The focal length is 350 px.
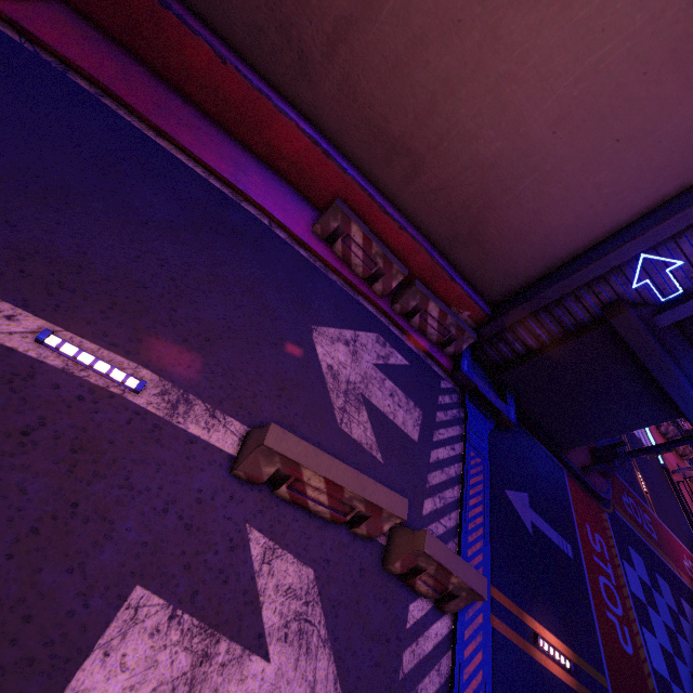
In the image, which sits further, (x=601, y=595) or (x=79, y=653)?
(x=601, y=595)

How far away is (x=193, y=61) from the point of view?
7242 millimetres

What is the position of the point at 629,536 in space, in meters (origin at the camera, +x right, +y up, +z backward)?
(10.34, -6.94, -12.65)

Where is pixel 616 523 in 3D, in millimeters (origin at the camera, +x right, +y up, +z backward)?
(9703, -6359, -12445)

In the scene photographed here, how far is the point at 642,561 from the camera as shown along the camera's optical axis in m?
12.3

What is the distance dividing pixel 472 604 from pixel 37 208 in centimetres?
906

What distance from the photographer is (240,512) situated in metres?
4.39

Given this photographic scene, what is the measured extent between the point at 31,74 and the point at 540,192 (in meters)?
10.1

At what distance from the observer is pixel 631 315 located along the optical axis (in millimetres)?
8266

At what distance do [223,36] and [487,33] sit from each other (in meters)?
5.40

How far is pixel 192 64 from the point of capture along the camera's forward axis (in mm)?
7285

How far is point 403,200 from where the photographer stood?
9.15 meters

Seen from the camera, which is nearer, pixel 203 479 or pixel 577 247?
pixel 203 479

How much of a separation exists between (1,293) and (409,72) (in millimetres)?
8151

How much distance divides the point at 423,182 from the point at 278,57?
4.20m

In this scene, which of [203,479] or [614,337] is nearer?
[203,479]

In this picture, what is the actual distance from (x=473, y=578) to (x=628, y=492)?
1454 cm

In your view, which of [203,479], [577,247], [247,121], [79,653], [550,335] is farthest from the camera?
[550,335]

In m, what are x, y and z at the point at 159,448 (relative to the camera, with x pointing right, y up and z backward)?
(-2.24, -1.23, -4.15)

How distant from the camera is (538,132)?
762cm

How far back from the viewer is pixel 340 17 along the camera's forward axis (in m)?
6.92

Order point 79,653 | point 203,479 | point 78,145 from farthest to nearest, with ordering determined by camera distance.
point 78,145
point 203,479
point 79,653

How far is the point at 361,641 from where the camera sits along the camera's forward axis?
4.59 m
